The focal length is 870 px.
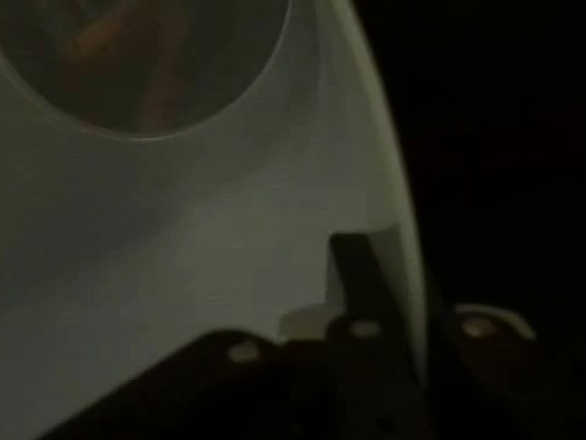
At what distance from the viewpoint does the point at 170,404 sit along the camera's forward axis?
4.26 inches

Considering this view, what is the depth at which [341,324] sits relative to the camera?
0.133 metres

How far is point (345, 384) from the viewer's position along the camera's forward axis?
4.46 inches

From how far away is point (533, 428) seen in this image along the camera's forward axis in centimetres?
10.2

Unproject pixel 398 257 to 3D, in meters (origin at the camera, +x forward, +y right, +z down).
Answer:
(0.146, 0.017, 0.006)

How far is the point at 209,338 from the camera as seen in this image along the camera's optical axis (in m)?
0.124

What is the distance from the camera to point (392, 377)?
0.115m

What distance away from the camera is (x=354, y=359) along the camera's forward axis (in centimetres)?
12.2

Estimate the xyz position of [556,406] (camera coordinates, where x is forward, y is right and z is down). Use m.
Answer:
(0.107, 0.031, 0.022)

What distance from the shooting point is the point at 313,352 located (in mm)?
131

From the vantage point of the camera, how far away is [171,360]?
0.379ft
